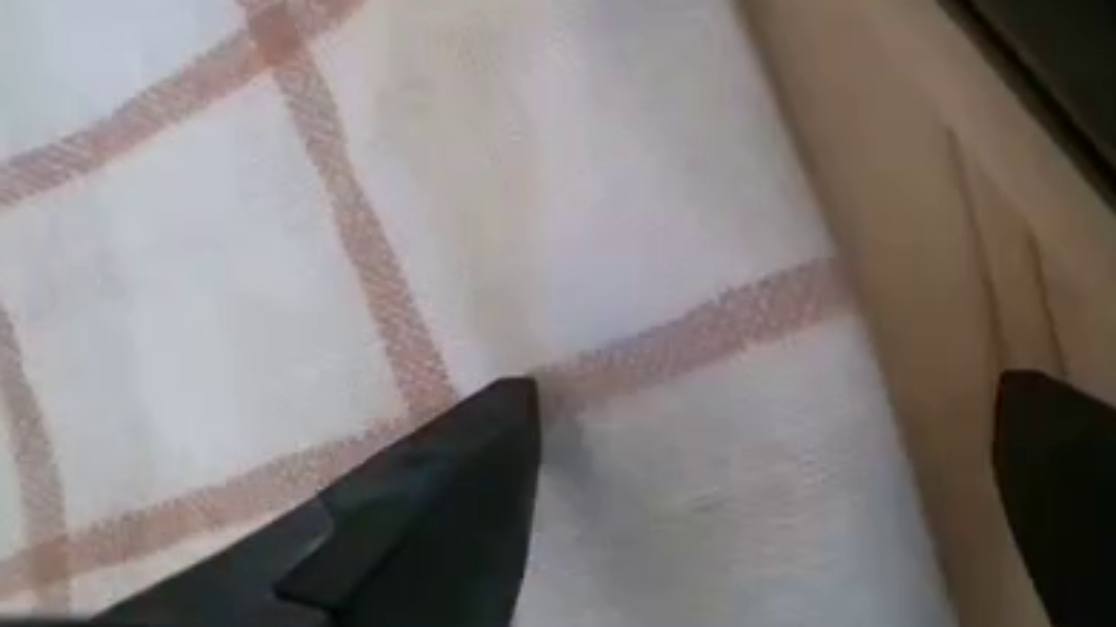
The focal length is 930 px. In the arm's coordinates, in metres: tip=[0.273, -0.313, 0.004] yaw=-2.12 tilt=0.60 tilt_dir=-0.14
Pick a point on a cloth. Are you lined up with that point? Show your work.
Cloth: at (279, 138)
Where the gripper would land if lowered straight down: (772, 430)
Error right in the image ~ -0.071 m
Error up in the image ~ 0.042 m
Image right, in the arm's axes = (cos(yaw), sin(yaw)) = (cos(-2.12), sin(-2.12)) = (-0.522, -0.853)
Image up, in the arm's axes = (-sin(yaw), cos(yaw)) = (0.853, -0.522)
Move = error right * image right + error up * image up = -0.071 * (-0.522, -0.853) + 0.042 * (0.853, -0.522) = (0.073, 0.039) m
Target = tip + move = (0.273, -0.313) + (0.073, 0.039) = (0.346, -0.274) m
Distance to move = sqrt(0.073**2 + 0.039**2) = 0.083 m
Lined up (within 0.02 m)? 0.083 >= 0.02, so no
